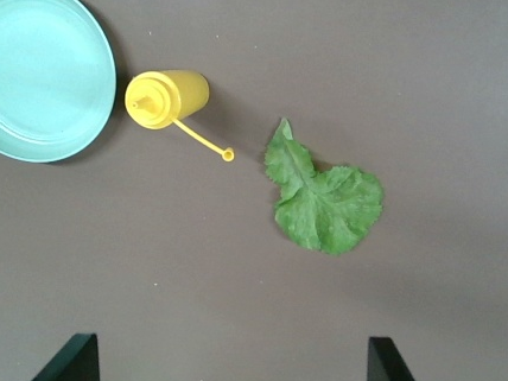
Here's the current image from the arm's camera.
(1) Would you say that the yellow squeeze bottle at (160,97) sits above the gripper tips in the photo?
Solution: Yes.
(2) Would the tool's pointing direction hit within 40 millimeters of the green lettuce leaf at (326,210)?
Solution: No
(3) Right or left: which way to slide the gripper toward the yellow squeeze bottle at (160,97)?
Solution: left
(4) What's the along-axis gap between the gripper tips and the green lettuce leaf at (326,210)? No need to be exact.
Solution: It's 37 centimeters.
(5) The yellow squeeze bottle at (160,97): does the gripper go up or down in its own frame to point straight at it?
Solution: Move up.
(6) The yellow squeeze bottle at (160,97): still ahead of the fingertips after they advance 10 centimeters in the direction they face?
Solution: Yes
